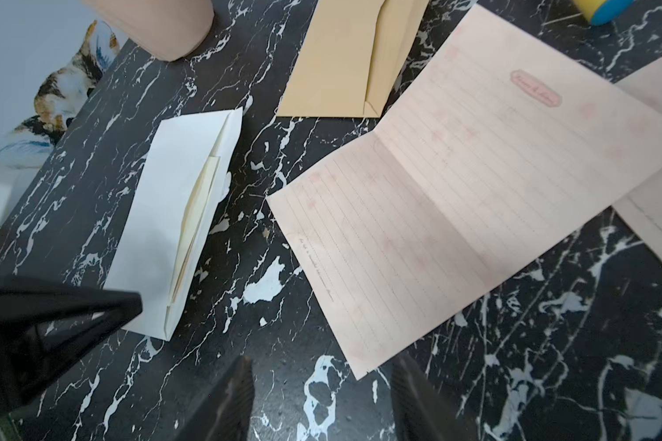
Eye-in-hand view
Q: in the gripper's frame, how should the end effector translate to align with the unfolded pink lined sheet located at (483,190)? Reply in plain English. It needs 10.2cm right and 0.9cm up.
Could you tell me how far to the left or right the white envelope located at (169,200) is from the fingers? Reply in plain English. Best guess: 15.9cm left.
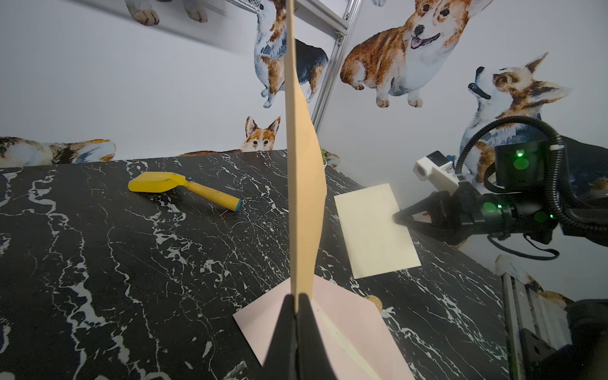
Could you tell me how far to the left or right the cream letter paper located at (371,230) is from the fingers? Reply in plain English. Best guess: 12.3cm right.
